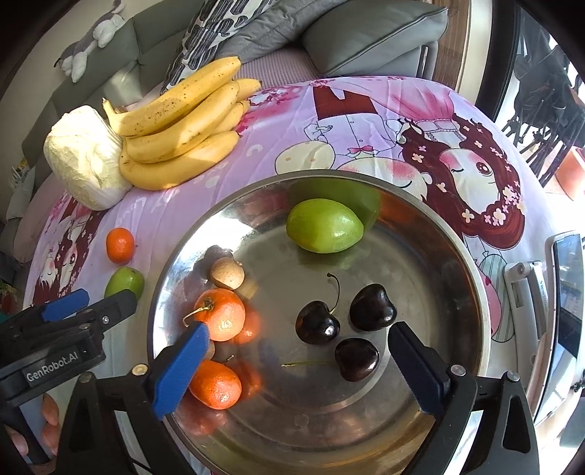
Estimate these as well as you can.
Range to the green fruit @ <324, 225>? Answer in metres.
0.15 m.
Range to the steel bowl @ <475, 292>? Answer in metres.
0.11 m.
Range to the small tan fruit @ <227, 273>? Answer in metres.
0.15 m.
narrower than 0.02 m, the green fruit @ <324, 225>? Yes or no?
No.
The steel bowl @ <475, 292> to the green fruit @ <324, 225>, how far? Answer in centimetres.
11 cm.
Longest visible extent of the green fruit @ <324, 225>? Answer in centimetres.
5 cm.
